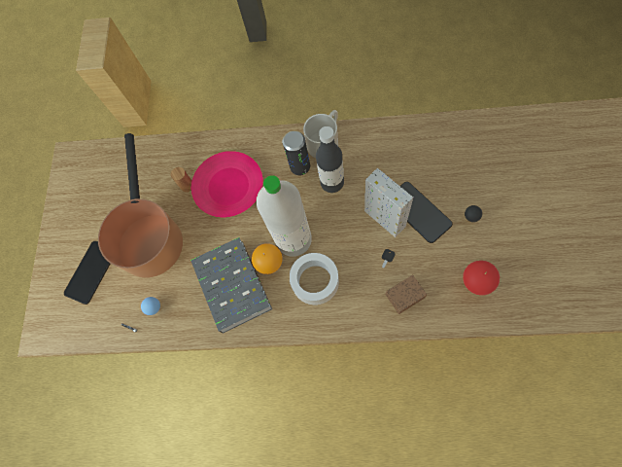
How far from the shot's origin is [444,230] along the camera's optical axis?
1.112 meters

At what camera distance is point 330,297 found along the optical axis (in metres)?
1.076

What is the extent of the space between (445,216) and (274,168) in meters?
0.443

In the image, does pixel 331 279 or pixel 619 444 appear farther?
pixel 619 444

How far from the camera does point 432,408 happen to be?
5.696 ft

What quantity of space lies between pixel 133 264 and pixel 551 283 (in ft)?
3.209

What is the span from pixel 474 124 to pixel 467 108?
1.024 meters

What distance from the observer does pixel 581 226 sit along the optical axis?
1.092 metres

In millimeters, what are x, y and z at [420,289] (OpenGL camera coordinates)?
(241, -123, -1042)

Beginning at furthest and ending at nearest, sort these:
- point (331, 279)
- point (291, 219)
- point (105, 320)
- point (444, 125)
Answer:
point (444, 125), point (105, 320), point (331, 279), point (291, 219)

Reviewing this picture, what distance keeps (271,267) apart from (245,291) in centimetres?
8.2

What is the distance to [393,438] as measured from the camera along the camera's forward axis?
5.625ft

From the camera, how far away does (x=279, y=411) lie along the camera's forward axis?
1.783 metres

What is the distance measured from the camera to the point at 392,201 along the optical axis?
971 mm

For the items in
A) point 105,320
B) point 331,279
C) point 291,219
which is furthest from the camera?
point 105,320

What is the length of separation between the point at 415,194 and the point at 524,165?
27.6cm

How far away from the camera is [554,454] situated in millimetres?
1649

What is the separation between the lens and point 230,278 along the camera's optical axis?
1092 mm

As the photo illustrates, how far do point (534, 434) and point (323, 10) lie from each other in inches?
83.57

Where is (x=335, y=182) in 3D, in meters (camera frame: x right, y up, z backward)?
(0.059, 0.122, -1.129)

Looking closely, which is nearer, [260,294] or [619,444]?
[260,294]

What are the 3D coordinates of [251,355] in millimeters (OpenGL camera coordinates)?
(-235, -480, -1863)
